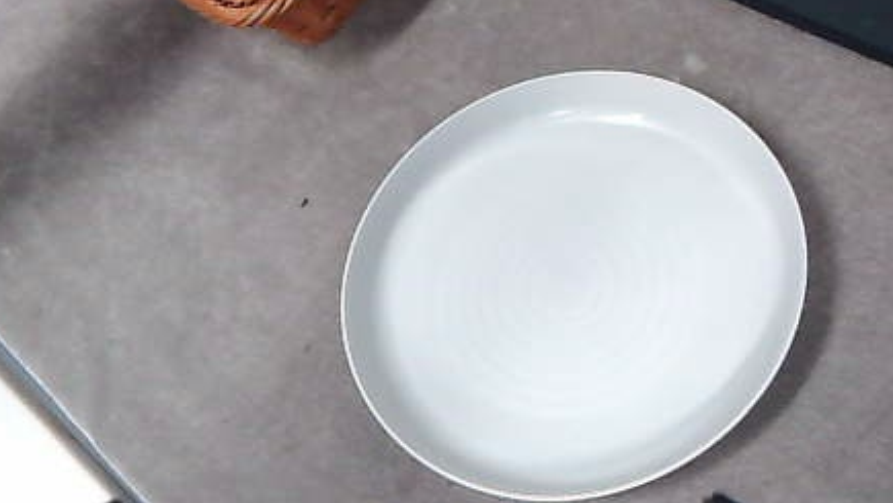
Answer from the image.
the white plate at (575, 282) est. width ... 186 mm
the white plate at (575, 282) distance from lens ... 379 mm
